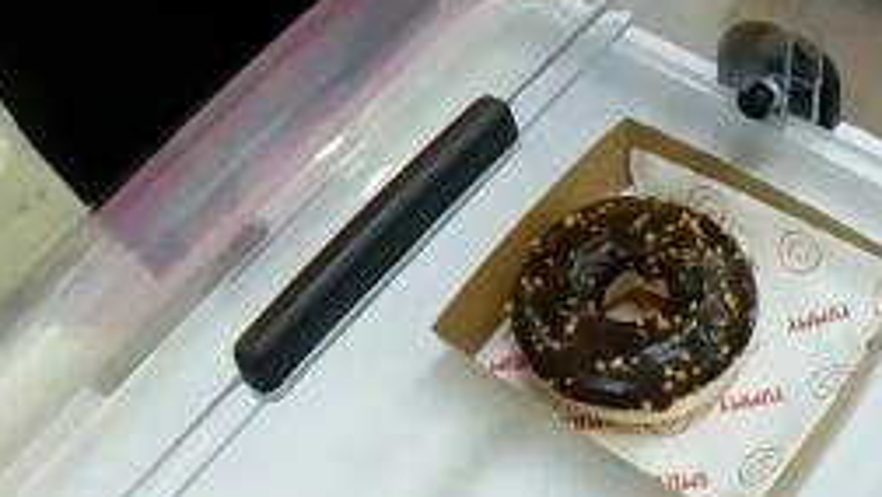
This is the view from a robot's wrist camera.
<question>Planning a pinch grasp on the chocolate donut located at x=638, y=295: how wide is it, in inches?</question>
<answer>3.6 in</answer>
